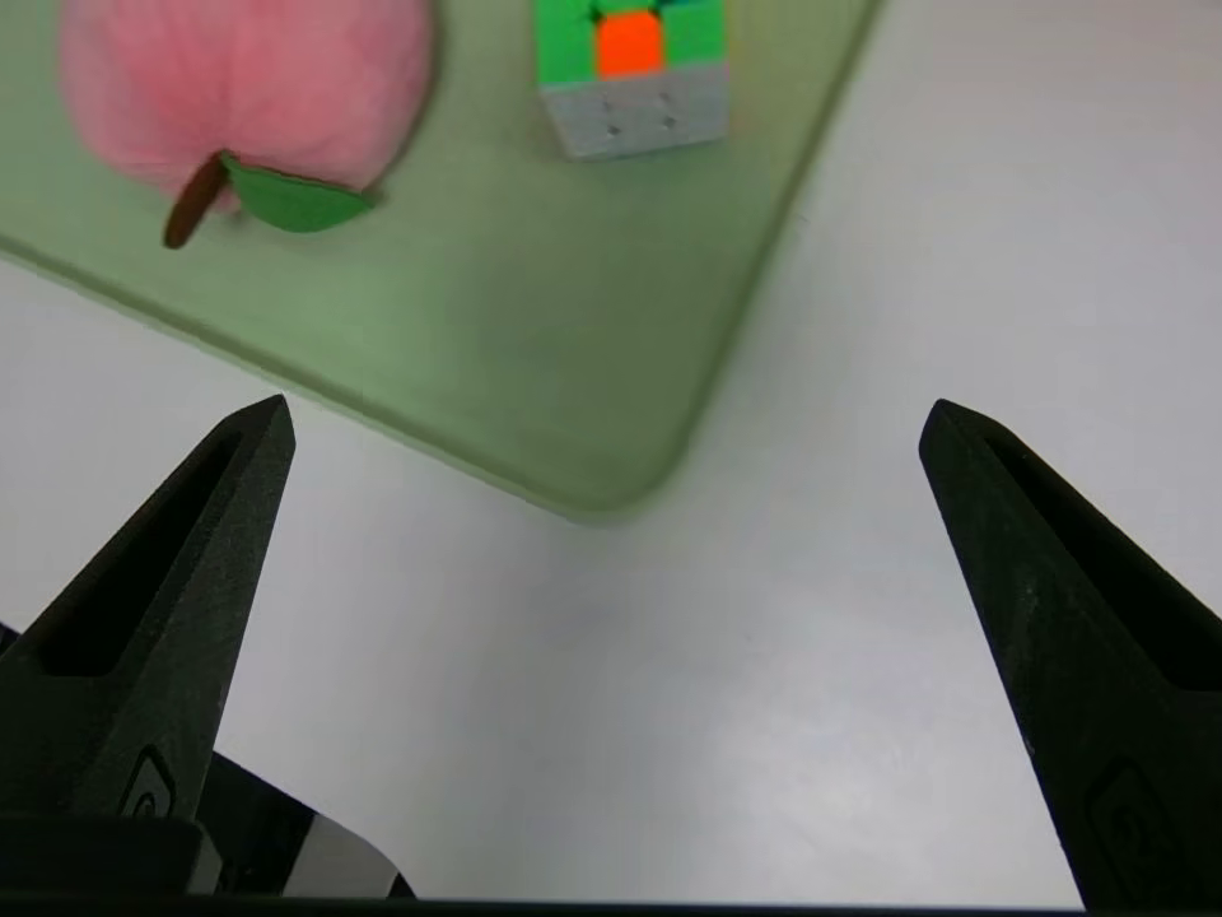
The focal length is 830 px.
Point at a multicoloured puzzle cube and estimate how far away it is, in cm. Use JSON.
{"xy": [630, 52], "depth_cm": 23.2}
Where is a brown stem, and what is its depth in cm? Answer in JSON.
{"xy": [211, 176], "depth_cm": 26.4}
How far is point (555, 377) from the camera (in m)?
0.292
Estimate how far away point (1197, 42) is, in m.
0.253
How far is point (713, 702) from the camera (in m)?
0.277
